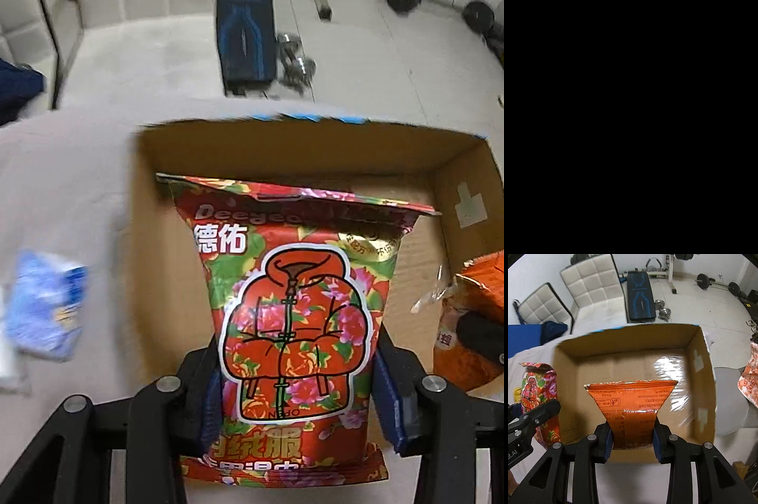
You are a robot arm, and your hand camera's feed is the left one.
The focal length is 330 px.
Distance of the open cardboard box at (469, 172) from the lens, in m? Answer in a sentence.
The distance from the camera to the open cardboard box at (469, 172) is 0.297 m.

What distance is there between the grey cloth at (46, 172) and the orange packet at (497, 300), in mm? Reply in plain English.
Straight-line distance, the grey cloth at (46, 172) to the orange packet at (497, 300): 411 mm.

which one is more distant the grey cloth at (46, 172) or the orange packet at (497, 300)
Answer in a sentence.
Of the grey cloth at (46, 172) and the orange packet at (497, 300), the more distant from the viewpoint is the grey cloth.

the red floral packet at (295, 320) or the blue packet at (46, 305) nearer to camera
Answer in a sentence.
In this photo, of the red floral packet at (295, 320) and the blue packet at (46, 305), the one closer to the camera is the red floral packet.

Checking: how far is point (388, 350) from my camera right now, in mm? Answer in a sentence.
Point (388, 350) sits 95 mm from the camera.

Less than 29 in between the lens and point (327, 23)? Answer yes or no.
No

